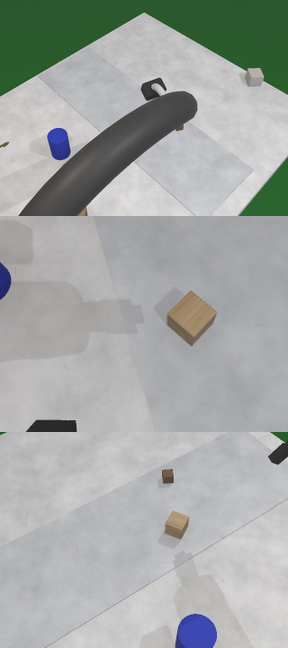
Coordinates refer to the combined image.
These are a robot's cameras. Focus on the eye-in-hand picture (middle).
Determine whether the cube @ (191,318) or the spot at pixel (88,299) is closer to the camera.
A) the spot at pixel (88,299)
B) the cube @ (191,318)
B

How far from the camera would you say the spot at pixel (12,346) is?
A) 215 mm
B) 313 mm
B

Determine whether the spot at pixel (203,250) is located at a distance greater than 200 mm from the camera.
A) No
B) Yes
B

